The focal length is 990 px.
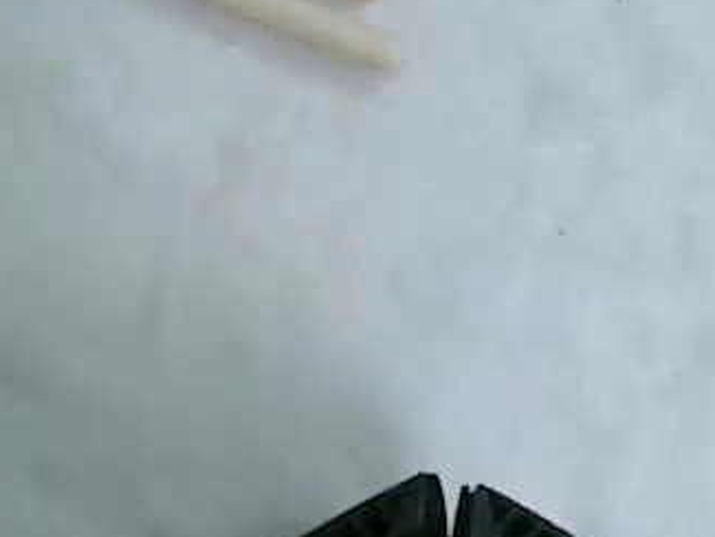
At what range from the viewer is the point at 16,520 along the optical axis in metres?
0.148

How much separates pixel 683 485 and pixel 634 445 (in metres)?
0.011

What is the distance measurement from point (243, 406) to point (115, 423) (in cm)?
1.8

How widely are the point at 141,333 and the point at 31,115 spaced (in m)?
0.036

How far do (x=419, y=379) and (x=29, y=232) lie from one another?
0.062 metres

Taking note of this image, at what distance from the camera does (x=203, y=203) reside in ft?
0.522

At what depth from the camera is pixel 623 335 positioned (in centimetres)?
17.0

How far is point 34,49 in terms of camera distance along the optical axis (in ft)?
0.524

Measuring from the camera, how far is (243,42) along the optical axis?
16.4 centimetres

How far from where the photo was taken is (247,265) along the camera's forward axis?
15.8 cm

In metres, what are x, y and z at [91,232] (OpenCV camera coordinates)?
(-0.039, -0.005, 0.156)

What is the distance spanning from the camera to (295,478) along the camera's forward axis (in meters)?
0.152

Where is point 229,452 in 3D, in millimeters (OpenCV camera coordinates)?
(-19, 28, 153)

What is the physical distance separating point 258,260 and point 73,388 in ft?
0.108

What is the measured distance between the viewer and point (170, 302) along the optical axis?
15.6 cm

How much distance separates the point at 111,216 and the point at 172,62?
2.6 cm

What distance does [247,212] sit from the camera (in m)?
0.160

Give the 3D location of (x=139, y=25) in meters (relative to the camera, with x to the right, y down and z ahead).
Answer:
(-0.033, -0.037, 0.162)
